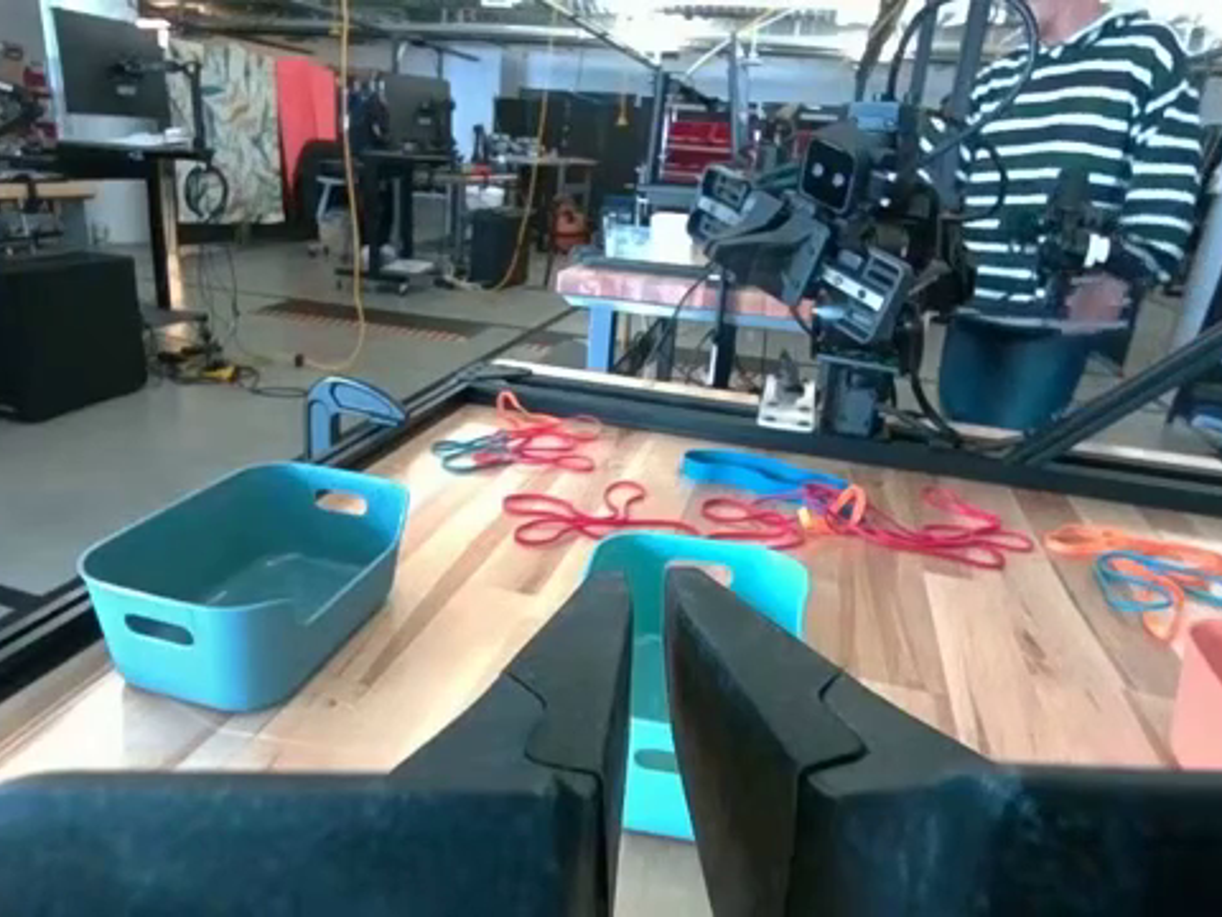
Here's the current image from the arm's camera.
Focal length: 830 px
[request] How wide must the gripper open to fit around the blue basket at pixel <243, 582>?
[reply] 15.7 centimetres
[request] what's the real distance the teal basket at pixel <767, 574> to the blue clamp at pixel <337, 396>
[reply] 43.2 centimetres
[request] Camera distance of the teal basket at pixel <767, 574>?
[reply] 40.1 centimetres
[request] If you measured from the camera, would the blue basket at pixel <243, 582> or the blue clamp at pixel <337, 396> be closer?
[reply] The blue basket
